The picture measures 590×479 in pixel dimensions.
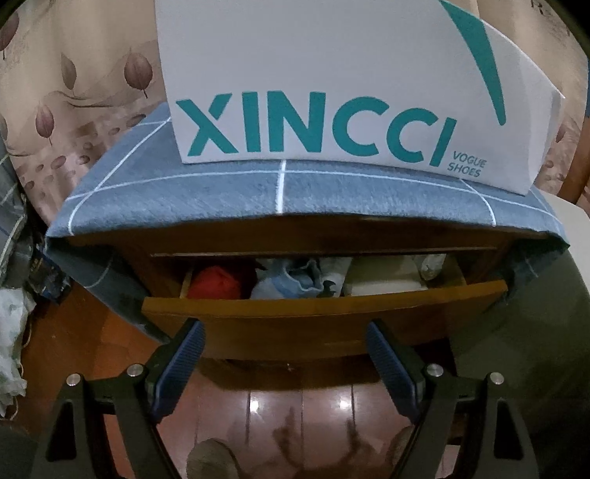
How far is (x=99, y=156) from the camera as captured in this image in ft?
1.246

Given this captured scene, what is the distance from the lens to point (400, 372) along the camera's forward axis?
72mm

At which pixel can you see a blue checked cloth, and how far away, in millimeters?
(218, 194), 109 millimeters

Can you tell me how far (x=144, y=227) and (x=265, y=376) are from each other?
496mm

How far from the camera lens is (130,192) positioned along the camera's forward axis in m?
0.115

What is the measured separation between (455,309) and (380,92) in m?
0.219

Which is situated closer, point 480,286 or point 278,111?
point 278,111

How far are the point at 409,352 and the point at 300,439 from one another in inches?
19.43

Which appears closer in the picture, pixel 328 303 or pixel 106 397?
pixel 106 397

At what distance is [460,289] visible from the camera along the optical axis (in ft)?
0.631

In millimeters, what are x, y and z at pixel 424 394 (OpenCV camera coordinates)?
(45, 51, 60)

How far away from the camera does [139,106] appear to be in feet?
1.215

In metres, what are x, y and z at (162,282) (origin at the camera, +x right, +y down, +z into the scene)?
(-0.146, 0.046, 0.233)

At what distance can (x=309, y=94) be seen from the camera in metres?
0.110

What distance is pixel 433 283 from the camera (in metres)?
0.321

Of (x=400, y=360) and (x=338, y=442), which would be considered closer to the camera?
(x=400, y=360)

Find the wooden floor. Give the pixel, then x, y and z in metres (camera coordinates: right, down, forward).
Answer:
(288,413), at (-0.009, 0.381, 0.427)

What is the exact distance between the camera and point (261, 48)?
3.51 inches

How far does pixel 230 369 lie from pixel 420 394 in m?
0.534
